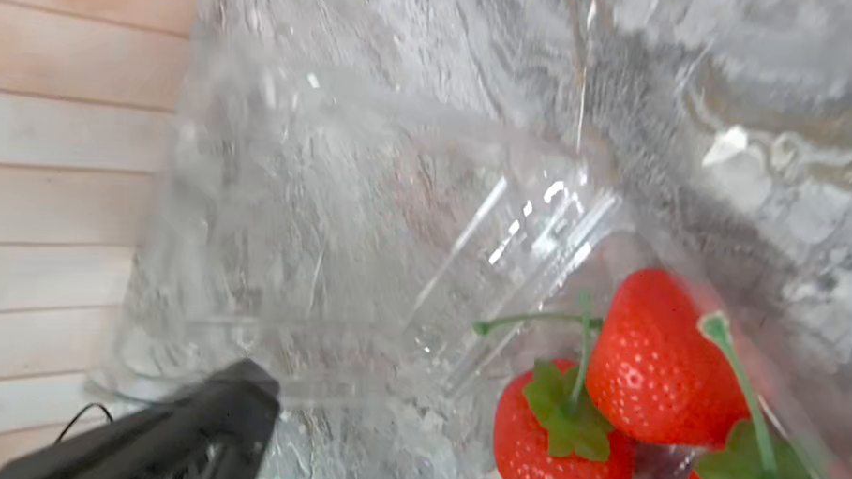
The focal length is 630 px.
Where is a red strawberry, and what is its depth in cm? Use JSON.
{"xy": [667, 394], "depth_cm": 14.7}
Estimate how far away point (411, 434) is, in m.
0.271
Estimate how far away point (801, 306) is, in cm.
15.2
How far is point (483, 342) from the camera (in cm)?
23.9
